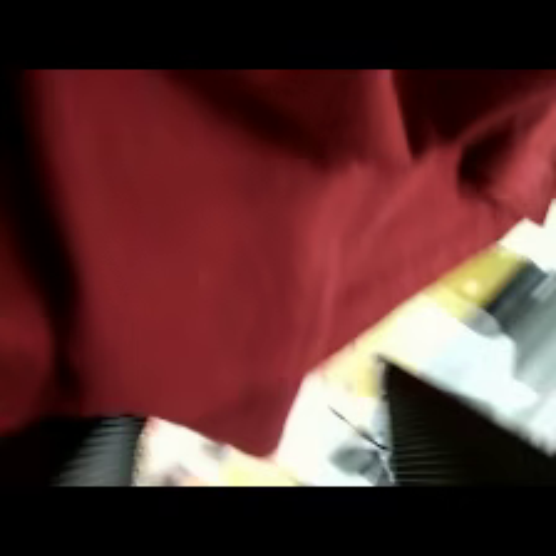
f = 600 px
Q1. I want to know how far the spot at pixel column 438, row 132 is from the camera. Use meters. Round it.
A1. 0.24m.

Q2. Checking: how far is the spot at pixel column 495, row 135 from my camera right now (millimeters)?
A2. 267mm.

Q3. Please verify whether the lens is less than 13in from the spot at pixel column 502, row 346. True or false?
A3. False.

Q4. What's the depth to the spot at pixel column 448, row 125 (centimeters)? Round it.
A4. 24cm.

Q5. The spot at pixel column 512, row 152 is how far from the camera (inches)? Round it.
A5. 11in.

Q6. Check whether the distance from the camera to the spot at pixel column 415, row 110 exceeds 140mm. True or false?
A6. True.

